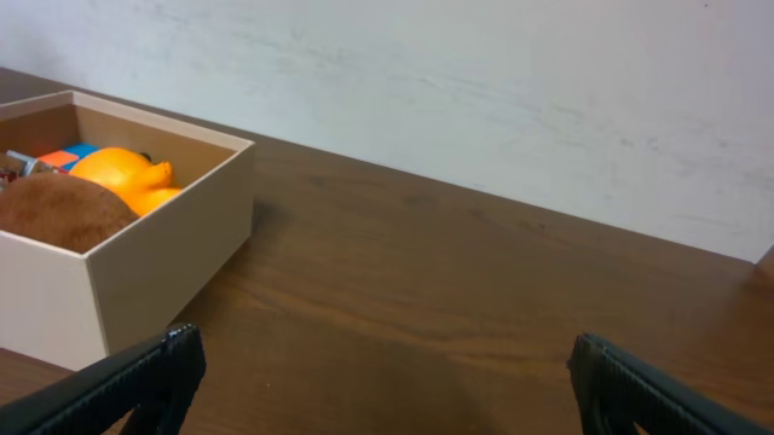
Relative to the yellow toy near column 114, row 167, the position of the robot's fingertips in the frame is lower.
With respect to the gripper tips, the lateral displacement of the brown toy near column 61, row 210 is 19.2 cm left.
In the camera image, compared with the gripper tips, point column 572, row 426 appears lower.
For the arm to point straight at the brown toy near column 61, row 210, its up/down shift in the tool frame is 2.2 cm down.
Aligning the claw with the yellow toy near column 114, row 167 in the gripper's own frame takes 22.0 cm left and 2.4 cm down.
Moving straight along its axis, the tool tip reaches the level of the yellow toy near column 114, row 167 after 23.0 cm.
